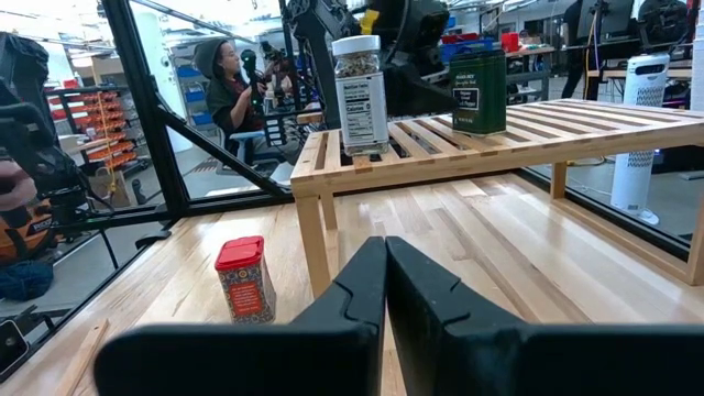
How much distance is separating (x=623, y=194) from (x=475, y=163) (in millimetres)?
2335

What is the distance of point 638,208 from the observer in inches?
83.75

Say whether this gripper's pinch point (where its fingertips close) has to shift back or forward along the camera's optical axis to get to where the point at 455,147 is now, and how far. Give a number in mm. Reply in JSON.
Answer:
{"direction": "forward", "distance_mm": 255}

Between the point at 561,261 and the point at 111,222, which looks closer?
the point at 561,261

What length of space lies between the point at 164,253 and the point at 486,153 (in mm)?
542

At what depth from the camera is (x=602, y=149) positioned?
323mm

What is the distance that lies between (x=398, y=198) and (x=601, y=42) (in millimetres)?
3770

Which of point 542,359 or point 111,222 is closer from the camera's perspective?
point 542,359

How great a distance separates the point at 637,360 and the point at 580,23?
14.380 feet

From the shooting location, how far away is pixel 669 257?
408mm

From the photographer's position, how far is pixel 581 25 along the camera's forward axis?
3431 mm

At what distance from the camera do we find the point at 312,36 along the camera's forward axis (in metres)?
0.673

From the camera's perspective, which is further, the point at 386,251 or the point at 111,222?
the point at 111,222

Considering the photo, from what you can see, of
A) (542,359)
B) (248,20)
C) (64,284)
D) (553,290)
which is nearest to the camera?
(542,359)

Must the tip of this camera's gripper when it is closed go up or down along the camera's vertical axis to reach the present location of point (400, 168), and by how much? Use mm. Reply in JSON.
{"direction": "up", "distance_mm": 45}

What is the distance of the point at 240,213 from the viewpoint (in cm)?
74.5

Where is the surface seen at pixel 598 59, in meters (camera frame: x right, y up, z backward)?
(2.358, 1.315, -3.382)

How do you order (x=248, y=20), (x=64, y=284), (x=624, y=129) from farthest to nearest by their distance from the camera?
(x=248, y=20) > (x=64, y=284) > (x=624, y=129)

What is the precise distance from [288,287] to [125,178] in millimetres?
3781

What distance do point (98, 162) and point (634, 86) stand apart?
4083 millimetres

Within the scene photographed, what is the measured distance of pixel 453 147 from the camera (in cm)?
35.3

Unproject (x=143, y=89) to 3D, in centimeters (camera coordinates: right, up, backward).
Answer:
(-39.9, 20.8, -68.3)

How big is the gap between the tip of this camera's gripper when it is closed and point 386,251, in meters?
0.015

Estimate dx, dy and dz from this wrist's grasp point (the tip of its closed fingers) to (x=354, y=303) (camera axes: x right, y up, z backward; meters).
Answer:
(-0.010, -0.001, 0.043)

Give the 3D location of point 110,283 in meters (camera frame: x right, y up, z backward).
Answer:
(-0.360, -0.127, -0.530)

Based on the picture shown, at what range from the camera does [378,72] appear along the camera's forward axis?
0.348 metres

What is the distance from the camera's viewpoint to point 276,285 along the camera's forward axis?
0.463 metres
